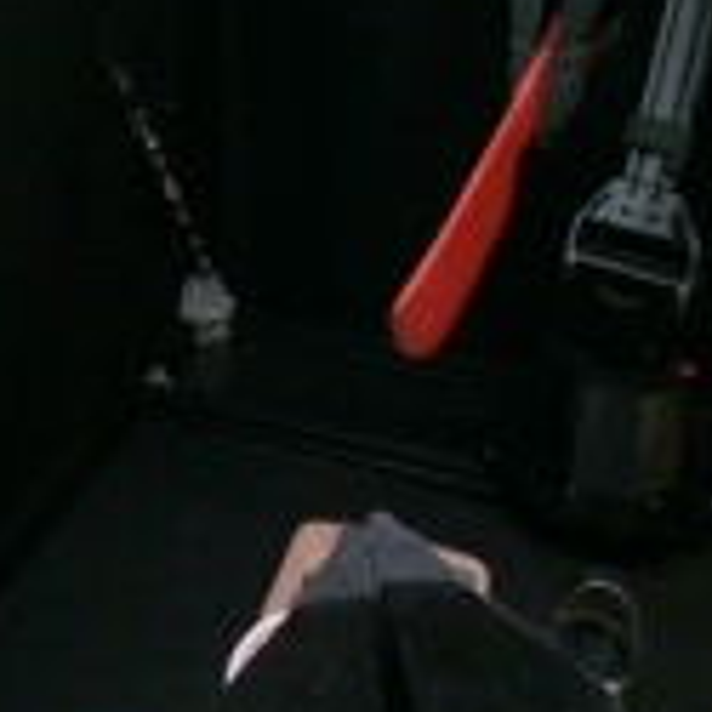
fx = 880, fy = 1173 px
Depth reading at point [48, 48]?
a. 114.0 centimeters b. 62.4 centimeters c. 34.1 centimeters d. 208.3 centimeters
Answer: b
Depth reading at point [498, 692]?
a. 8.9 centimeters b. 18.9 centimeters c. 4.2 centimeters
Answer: a
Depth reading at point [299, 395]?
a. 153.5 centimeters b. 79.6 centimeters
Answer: b
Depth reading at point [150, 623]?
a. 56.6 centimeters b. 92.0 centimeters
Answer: a
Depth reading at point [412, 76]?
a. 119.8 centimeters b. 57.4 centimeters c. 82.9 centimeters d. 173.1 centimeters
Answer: c
